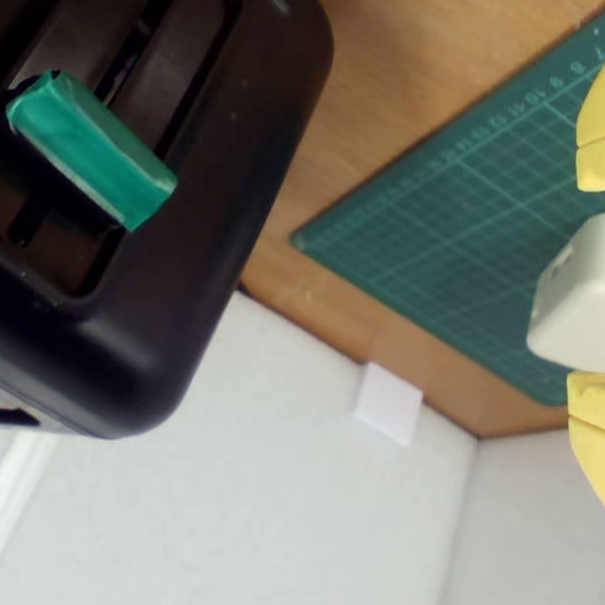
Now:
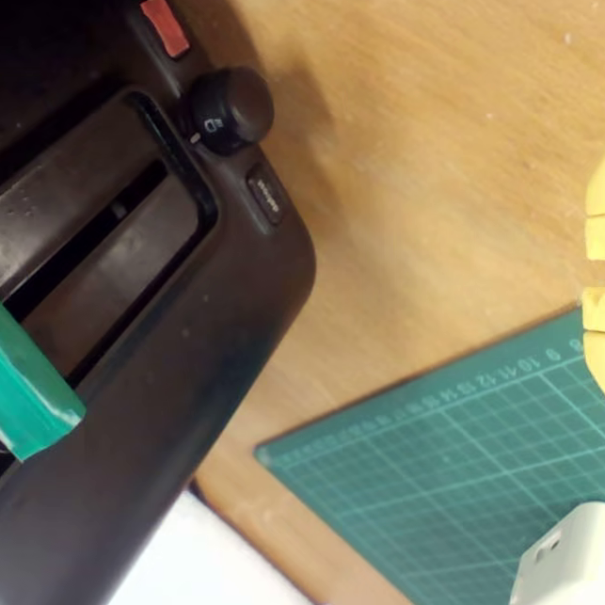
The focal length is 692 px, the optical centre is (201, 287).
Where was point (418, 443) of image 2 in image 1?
[439, 196]
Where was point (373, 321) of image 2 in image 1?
[389, 88]
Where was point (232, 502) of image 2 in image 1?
[276, 292]
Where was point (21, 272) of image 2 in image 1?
[88, 83]
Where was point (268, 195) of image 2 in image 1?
out of view
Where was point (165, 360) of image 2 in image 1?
[220, 143]
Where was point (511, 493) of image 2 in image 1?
[526, 223]
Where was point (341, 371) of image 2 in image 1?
[362, 144]
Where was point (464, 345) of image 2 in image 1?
[475, 93]
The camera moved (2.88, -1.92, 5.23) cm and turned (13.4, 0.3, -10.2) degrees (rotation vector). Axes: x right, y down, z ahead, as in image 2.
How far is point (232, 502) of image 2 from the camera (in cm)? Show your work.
Same point in image 1: (276, 292)
Lens distortion: small
Corrected for the turn = (276, 292) rotated by (-13.4, -0.3, 10.2) degrees = (258, 470)
Disparity in y = 470 - 502 = -32 px
Pixels from centre = 470 - 287 = 183 px
Depth = (focal length · move down - pixels from centre · move ahead) / disparity = (692 · (-1.92) - 183 · 5.23) / (-32) = (-1328.64 - 957.09) / (-32) = -2285.73 / (-32) = 71.4 cm
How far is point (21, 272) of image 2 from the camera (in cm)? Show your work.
Same point in image 1: (88, 83)
Lens distortion: small
Corrected for the turn = (88, 83) rotated by (-13.4, -0.3, 10.2) degrees = (111, 233)
Disparity in x = 111 - 21 = 90 px
Pixels from centre = 111 - 201 = -90 px
Depth = (focal length · move right - pixels from centre · move ahead) / disparity = (692 · 2.88 - (-90) · 5.23) / 90 = (1992.96 - (-470.7)) / 90 = 2463.66 / 90 = 27.4 cm
